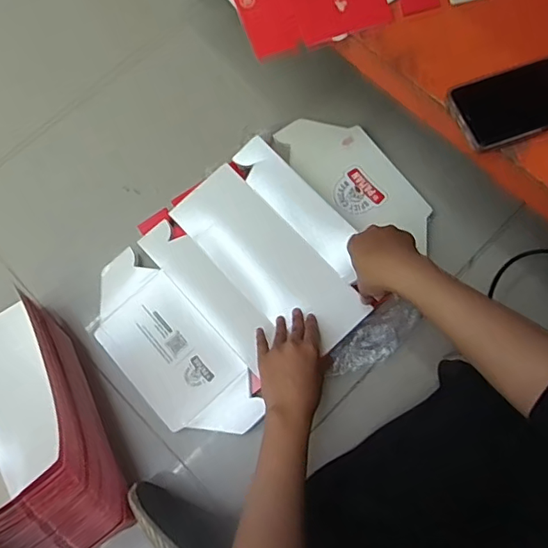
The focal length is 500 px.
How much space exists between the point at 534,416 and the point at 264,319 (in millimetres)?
328

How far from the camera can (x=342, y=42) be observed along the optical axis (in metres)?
0.569

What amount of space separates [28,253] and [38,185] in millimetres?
124

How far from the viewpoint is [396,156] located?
28.60 inches

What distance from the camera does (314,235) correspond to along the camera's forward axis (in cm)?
67.6

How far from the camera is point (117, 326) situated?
65.8 centimetres

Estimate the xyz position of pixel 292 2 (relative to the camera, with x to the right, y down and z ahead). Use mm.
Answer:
(22, -311, 571)

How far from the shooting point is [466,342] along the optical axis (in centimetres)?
45.8

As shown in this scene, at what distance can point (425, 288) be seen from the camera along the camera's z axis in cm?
48.1

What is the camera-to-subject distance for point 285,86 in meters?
0.775

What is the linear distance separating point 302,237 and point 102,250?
0.286 metres

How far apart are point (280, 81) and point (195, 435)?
0.534 meters

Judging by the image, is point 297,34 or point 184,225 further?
point 184,225

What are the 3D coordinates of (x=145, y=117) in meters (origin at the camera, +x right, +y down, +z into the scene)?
(-0.213, -0.258, 0.823)

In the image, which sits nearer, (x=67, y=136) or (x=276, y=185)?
(x=276, y=185)

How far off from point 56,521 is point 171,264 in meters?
0.326

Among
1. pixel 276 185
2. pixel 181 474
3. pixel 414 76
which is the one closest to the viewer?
pixel 414 76

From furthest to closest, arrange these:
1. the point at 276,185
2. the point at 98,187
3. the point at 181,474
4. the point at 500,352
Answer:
the point at 98,187 → the point at 276,185 → the point at 181,474 → the point at 500,352

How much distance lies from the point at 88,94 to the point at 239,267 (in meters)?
0.426

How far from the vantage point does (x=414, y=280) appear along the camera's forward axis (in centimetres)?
48.7

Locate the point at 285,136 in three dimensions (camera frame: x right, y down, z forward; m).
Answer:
(0.016, -0.202, 0.733)

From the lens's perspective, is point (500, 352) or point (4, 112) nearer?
point (500, 352)

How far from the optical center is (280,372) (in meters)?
0.546
